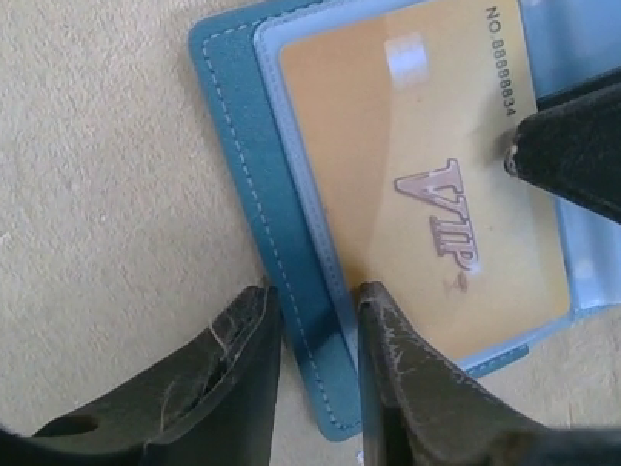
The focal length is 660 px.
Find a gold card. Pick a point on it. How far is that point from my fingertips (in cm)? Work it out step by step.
Where the fingertips would meet: pixel (318, 298), depth ≈ 14.8 cm
Gold card: pixel (408, 83), depth ≈ 14.7 cm
Forward = object depth - fingertip depth = 14.7 - 14.8 = -0.1 cm
Right of the fingertips ≈ 2.0 cm
Down from the fingertips ≈ -4.8 cm
Straight-line distance = √(forward² + right² + down²) = √((-0.1)² + 2.0² + (-4.8)²) = 5.2 cm
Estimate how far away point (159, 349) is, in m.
0.15
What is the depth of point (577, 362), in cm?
18.7
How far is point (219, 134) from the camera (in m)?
0.14
